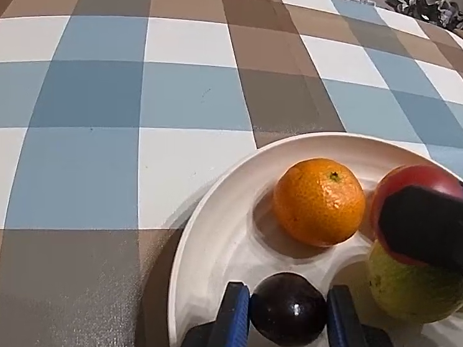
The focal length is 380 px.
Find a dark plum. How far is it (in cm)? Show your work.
Position in the image: (288, 309)
Endpoints: (259, 284), (317, 338)
Size in pixels = sqrt((317 - 259)^2 + (338 - 284)^2) = 79 px
Actual size ≈ 2.6 cm
Depth = focal length * actual size / size in pixels = 380 * 2.6 / 79 = 12.5 cm
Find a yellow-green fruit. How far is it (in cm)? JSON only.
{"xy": [413, 295], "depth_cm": 13.9}
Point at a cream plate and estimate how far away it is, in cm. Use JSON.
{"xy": [199, 267], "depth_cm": 14.0}
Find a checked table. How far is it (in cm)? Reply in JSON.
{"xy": [62, 130], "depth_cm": 17.0}
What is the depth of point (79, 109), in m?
0.18
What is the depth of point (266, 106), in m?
0.23
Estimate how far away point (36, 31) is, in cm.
21.0
